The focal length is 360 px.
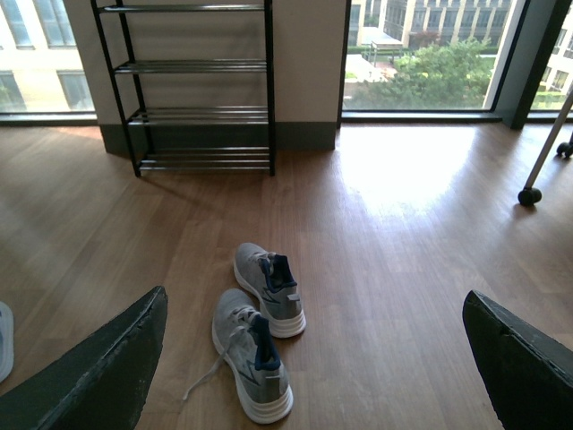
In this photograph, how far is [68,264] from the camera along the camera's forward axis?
82.6 centimetres

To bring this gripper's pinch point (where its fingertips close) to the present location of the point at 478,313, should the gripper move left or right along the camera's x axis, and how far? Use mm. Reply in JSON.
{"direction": "right", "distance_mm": 42}

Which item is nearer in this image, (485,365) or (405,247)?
(485,365)

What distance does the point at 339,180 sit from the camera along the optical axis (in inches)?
45.81

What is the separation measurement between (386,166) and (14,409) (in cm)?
127.5

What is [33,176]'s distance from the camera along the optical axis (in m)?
1.18

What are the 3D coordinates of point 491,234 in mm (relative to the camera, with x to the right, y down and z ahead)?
(536, 39, 928)

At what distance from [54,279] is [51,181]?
0.52 m

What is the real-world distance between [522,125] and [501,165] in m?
0.48

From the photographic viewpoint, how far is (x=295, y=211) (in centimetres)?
101.1

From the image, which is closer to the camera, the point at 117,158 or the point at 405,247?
the point at 405,247

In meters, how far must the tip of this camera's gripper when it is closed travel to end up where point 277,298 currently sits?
0.56

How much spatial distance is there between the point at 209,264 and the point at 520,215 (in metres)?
0.86

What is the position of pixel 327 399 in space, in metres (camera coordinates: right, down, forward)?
(0.066, 0.293, 0.576)

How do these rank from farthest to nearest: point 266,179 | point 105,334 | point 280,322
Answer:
1. point 266,179
2. point 280,322
3. point 105,334

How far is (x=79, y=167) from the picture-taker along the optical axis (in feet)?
4.06

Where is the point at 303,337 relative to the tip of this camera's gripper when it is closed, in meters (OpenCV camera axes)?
(0.025, 0.199, 0.568)

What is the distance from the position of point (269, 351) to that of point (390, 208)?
0.65m

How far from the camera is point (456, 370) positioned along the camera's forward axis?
618mm

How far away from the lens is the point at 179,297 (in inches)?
29.32

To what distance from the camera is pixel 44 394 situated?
61mm

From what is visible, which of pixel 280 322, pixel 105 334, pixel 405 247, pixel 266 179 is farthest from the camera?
pixel 266 179

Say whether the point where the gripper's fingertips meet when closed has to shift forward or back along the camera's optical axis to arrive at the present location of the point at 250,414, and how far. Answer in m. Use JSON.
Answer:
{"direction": "forward", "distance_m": 0.441}

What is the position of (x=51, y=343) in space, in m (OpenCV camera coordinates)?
(-0.435, 0.230, 0.654)

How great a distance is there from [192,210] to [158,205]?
0.11m

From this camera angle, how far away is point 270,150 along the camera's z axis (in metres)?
1.21

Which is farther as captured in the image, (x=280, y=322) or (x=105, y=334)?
(x=280, y=322)
